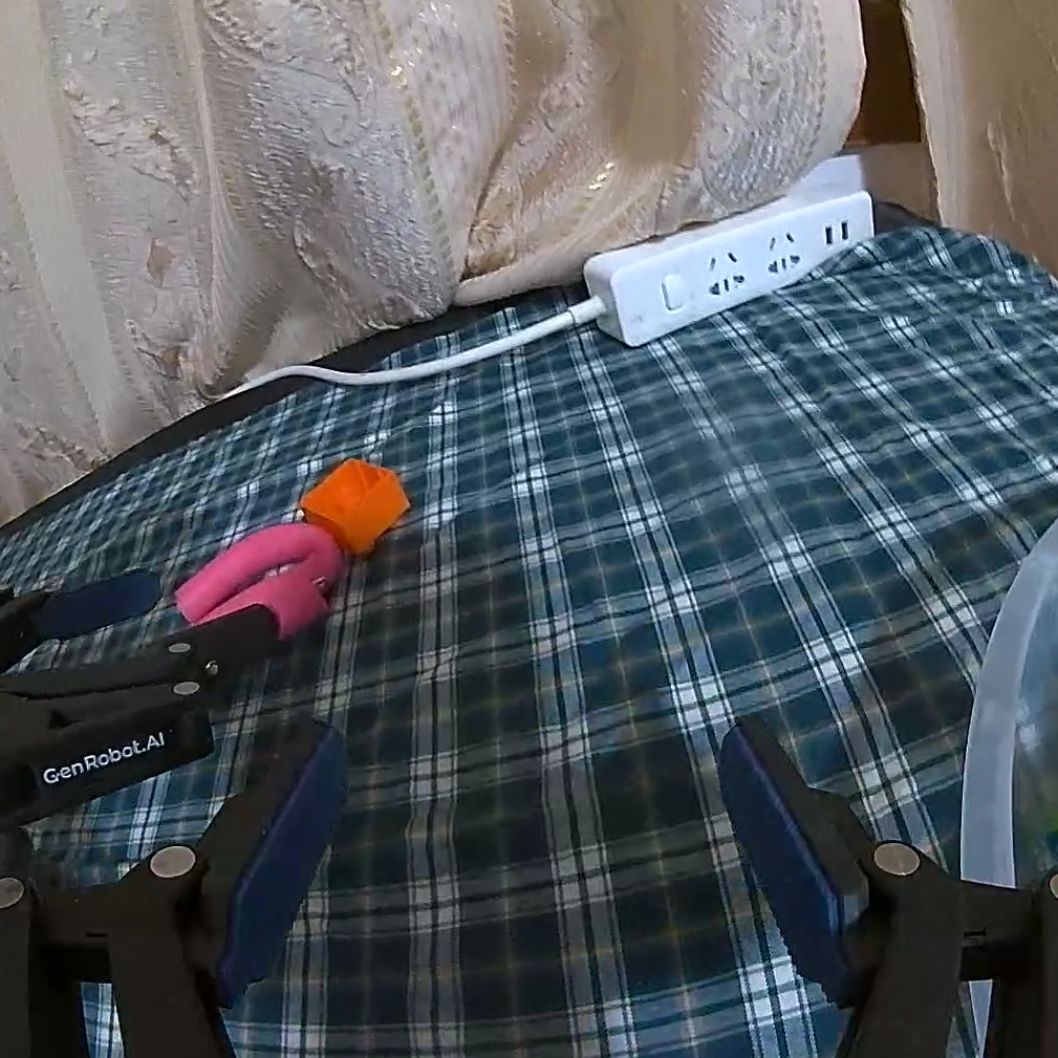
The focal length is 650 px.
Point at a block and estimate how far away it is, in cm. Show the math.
Position in the image: (358, 503)
Endpoints: (327, 532), (390, 471)
Size in pixels = √((390 - 327)² + (532 - 471)²) = 88 px
True size ≈ 3.4 cm
Depth = focal length · true size / size in pixels = 650 · 3.4 / 88 = 25.1 cm
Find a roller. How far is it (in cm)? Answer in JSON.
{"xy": [263, 592], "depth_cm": 21.4}
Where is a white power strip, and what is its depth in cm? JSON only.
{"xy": [730, 267], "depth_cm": 30.2}
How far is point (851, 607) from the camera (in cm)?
16.9
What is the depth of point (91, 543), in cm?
35.0
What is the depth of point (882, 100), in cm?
32.1
